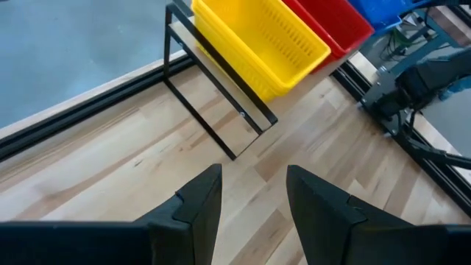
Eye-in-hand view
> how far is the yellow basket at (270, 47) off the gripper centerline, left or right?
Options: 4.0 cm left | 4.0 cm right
4.0 cm right
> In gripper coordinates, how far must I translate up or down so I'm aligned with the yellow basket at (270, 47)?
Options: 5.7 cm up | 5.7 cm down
5.7 cm up
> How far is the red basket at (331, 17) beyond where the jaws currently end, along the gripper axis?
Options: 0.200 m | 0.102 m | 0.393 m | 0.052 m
0.393 m
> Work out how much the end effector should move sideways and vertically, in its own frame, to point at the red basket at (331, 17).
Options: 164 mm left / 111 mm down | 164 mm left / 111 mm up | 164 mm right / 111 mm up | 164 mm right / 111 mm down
164 mm right / 111 mm up
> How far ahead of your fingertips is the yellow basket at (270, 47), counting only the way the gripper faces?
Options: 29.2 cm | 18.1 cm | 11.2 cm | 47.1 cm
29.2 cm
